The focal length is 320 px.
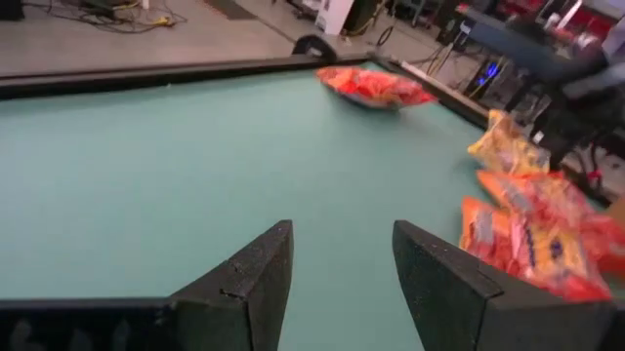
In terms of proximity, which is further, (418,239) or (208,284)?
(418,239)

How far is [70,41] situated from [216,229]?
2486 millimetres

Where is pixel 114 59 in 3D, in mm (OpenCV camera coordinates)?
(-1286, -766, 2012)

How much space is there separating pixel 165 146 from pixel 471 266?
0.258m

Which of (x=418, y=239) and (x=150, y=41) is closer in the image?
(x=418, y=239)

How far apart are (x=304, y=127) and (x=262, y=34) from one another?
3292 mm

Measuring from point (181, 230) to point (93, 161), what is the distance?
0.088m

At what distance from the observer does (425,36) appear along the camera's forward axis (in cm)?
521.7

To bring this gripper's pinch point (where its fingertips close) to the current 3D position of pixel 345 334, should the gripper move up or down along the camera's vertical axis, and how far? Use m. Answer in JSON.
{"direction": "down", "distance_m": 0.078}

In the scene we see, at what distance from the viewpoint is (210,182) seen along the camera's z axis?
25.3cm

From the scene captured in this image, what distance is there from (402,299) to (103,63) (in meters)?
2.330

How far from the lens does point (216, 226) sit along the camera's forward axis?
0.223 metres

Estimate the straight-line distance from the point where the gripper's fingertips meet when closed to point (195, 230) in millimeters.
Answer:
141

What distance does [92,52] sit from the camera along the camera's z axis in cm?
199.1

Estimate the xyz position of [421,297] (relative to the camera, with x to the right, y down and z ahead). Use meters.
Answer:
(0.028, 0.032, 0.084)

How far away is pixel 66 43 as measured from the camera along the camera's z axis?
1.961 m

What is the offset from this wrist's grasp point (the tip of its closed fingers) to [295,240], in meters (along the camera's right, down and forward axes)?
(-0.025, 0.027, 0.128)

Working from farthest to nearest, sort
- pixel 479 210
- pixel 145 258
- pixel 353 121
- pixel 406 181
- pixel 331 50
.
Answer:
pixel 331 50
pixel 353 121
pixel 406 181
pixel 479 210
pixel 145 258

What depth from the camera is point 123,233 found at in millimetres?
196

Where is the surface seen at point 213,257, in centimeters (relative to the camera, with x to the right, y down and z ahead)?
(-6.6, 5.1, 20.5)

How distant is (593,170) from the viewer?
51.9cm

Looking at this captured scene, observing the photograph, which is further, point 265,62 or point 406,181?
point 265,62

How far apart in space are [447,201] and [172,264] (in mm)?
288

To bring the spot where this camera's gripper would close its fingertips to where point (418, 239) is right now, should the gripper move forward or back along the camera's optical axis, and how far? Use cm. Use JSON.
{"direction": "back", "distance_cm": 2.2}

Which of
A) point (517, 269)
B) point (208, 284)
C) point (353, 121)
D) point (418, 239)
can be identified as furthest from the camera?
point (353, 121)

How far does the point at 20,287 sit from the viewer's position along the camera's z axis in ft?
0.514

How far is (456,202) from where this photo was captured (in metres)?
0.359
